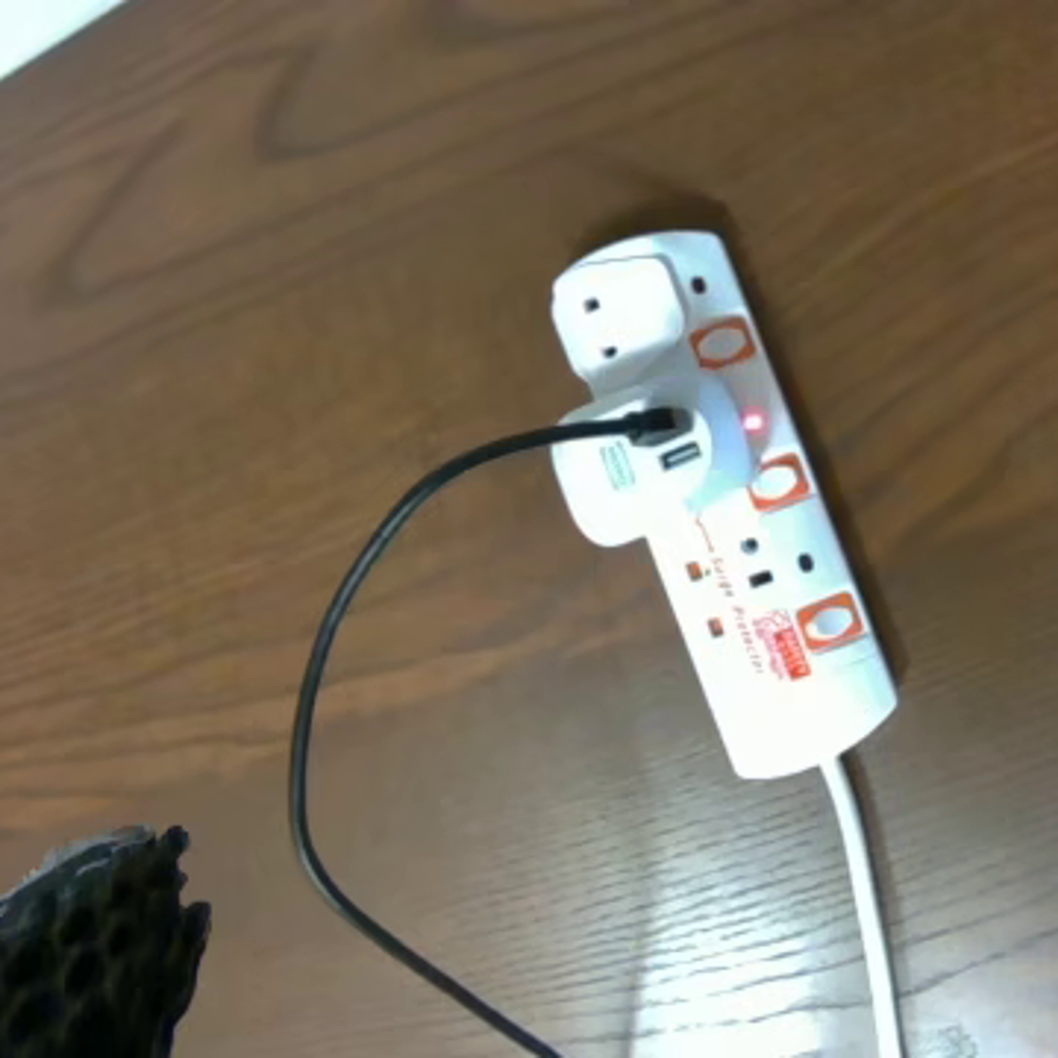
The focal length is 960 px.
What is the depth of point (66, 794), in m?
0.48
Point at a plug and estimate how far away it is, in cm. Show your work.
Location: (645, 480)
Edges: (562, 490), (740, 419)
Size in pixels = √((740 - 562)² + (490 - 419)²) = 192 px
Actual size ≈ 6.7 cm
Distance = focal length × actual size / size in pixels = 960 × 6.7 / 192 = 33.5 cm
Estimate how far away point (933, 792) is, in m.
0.37
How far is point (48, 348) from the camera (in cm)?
46.3
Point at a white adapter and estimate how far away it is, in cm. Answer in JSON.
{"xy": [703, 489], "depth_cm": 32.5}
